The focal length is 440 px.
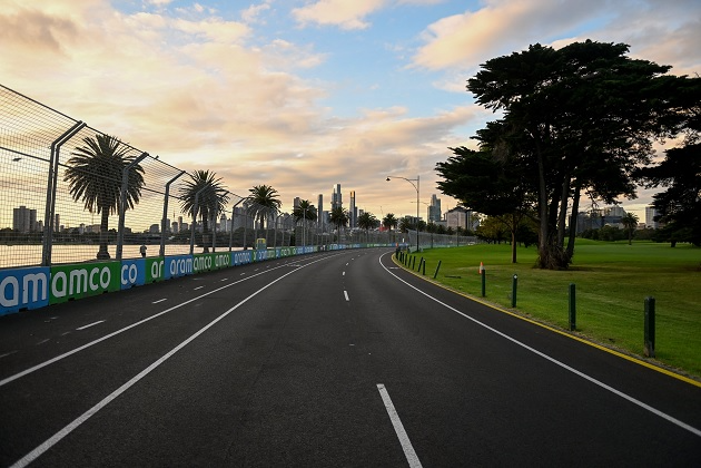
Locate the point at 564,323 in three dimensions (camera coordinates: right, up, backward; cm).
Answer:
(532, -223, -1102)

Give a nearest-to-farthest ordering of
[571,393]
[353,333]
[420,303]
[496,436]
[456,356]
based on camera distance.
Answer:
[496,436] < [571,393] < [456,356] < [353,333] < [420,303]

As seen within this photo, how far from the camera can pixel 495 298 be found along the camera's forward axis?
1641 cm

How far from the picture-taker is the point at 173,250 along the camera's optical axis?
2253 cm

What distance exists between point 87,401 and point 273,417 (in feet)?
7.36

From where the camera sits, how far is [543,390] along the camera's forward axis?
5840 mm

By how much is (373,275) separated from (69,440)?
22740 millimetres

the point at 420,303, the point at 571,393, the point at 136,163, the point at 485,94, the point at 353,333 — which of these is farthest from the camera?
the point at 485,94

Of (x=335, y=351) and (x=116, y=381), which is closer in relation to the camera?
(x=116, y=381)

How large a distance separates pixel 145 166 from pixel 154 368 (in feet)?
44.7

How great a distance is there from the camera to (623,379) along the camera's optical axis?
6.42 m

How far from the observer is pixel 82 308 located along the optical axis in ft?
40.1

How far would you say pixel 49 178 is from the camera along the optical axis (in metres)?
12.5

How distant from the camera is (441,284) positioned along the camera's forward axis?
850 inches

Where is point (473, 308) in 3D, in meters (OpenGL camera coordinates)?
(3.82, -2.30, -13.77)

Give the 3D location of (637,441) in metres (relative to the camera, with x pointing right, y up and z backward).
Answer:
(2.77, -2.01, -4.29)

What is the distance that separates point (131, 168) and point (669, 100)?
29721mm

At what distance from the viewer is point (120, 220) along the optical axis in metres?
16.9

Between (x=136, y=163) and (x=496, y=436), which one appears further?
(x=136, y=163)

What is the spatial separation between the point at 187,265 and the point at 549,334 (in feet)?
64.7

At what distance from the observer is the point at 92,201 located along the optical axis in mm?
14695

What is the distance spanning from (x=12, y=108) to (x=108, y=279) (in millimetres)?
7407
